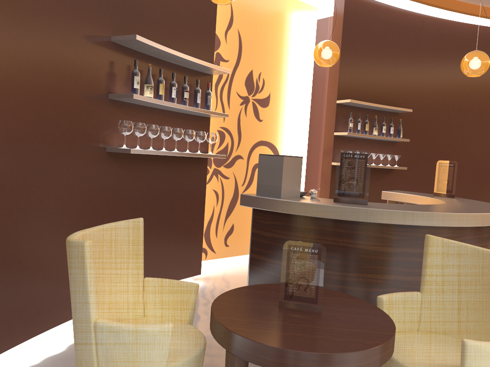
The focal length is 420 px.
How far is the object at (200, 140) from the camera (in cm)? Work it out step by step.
Opposite edges: (200, 130), (200, 153)
Actual size ≈ 22.5 cm
Apparent size = 153 - 130 = 23 px
Distance = focal length · actual size / apparent size = 420 · 22.5 / 23 = 410.9 cm
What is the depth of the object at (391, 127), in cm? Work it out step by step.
Opposite edges: (392, 118), (390, 137)
Actual size ≈ 28.7 cm
Apparent size = √((392 - 390)² + (137 - 118)²) = 19 px
Distance = focal length · actual size / apparent size = 420 · 28.7 / 19 = 634.4 cm
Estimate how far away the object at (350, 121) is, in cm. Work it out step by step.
Opposite edges: (351, 112), (348, 132)
Actual size ≈ 28.9 cm
Apparent size = √((351 - 348)² + (132 - 112)²) = 20 px
Distance = focal length · actual size / apparent size = 420 · 28.9 / 20 = 606.9 cm
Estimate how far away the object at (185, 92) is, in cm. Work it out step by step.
Opposite edges: (186, 75), (184, 105)
Actual size ≈ 27.9 cm
Apparent size = √((186 - 184)² + (105 - 75)²) = 30 px
Distance = focal length · actual size / apparent size = 420 · 27.9 / 30 = 390.6 cm
